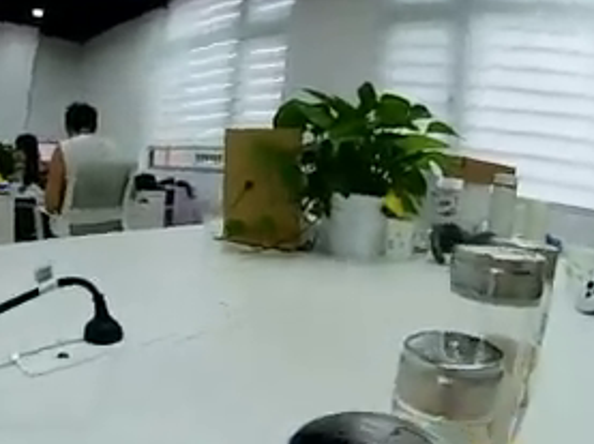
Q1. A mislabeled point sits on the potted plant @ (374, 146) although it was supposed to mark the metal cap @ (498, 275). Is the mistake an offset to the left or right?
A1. left

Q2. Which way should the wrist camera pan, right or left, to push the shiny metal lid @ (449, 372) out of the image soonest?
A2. left

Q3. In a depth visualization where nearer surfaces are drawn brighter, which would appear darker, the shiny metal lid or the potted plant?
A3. the potted plant

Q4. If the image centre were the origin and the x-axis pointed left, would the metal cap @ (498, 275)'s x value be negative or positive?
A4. negative

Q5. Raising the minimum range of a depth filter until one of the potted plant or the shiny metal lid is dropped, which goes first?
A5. the shiny metal lid

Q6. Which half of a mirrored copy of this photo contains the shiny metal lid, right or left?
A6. left

